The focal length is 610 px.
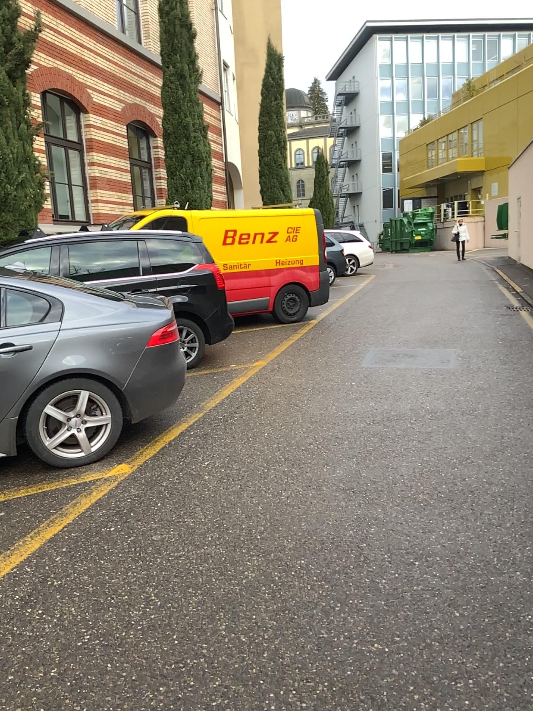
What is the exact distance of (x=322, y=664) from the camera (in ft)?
7.37

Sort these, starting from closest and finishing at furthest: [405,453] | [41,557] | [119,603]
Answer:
1. [119,603]
2. [41,557]
3. [405,453]

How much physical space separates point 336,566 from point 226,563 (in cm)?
51

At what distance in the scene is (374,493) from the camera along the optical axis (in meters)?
3.60

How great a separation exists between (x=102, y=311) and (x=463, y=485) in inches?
113

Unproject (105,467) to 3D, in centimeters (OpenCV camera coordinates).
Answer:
(-108, 75, 414)

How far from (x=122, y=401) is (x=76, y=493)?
837mm

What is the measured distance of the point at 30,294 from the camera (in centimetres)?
465

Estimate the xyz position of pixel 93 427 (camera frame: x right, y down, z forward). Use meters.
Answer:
(-1.19, 0.49, 4.24)

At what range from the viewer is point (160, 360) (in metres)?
4.49

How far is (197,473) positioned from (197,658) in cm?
173

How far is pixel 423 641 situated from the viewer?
7.64ft

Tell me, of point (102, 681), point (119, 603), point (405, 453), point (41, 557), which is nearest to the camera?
point (102, 681)

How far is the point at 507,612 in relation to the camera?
247cm

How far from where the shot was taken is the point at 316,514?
11.1 feet

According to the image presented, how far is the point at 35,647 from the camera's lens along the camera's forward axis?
7.83 feet

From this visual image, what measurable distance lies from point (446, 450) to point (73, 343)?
2627 millimetres

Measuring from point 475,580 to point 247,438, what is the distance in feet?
7.22

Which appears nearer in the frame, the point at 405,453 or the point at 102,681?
the point at 102,681

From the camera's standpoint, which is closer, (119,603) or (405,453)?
(119,603)

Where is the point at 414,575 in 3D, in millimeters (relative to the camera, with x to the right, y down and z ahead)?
(659, 975, 2750)

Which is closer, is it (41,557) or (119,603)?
(119,603)

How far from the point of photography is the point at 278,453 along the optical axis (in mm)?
4306
